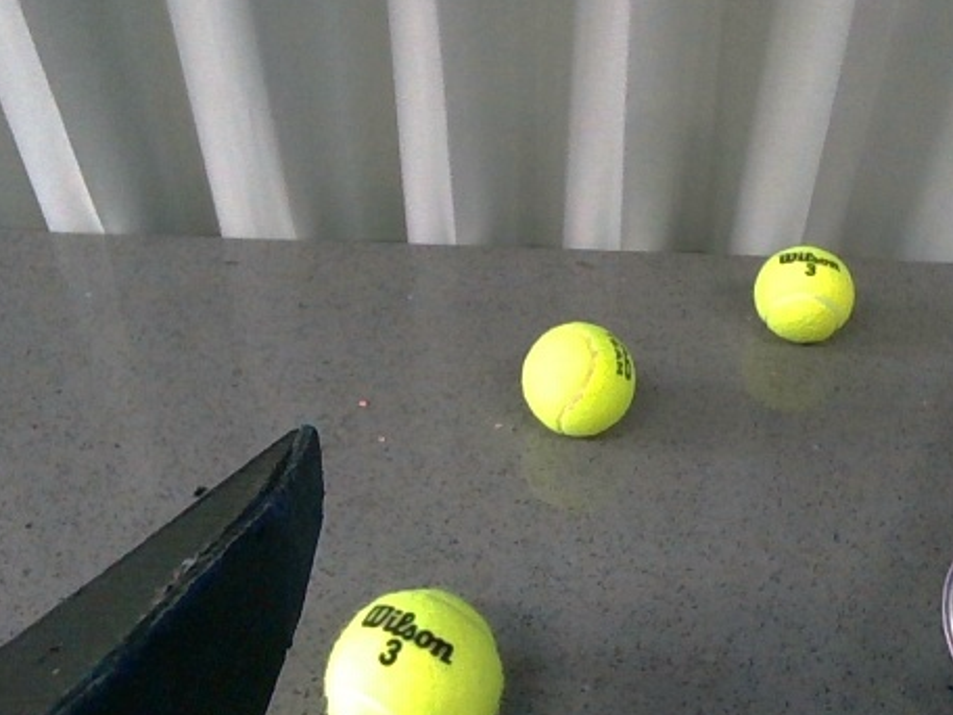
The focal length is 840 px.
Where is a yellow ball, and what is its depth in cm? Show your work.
Position in the image: (416, 667)
Edge pixels: (324, 683), (502, 683)
Size in the image = 502 − 324 = 178 px
Physical size ≈ 6.7 cm
Depth = focal length × physical size ÷ size in the image = 840 × 6.7 ÷ 178 = 31.6 cm
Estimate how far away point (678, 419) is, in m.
0.527
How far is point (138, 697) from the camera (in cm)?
6.5
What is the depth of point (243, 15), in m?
0.588
